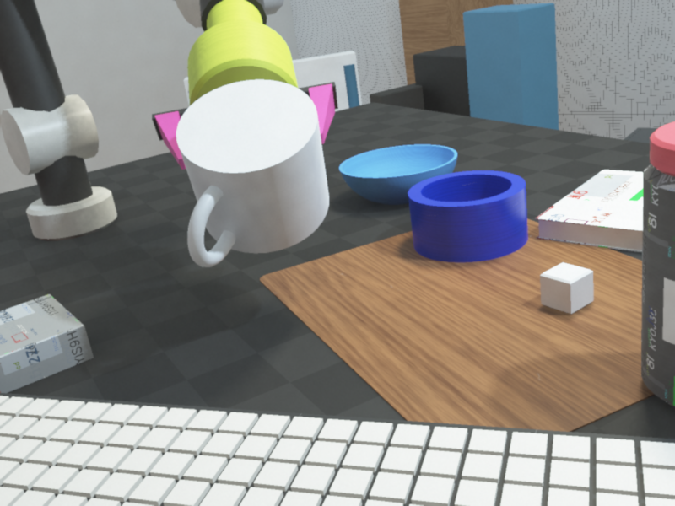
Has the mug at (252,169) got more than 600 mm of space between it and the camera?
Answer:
Nope
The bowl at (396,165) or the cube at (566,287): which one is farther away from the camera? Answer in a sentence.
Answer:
Comparing the bowl at (396,165) with the cube at (566,287), the object at greater depth is the bowl.
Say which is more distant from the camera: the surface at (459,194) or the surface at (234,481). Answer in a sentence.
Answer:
Out of the surface at (459,194) and the surface at (234,481), the one further from the camera is the surface at (459,194).
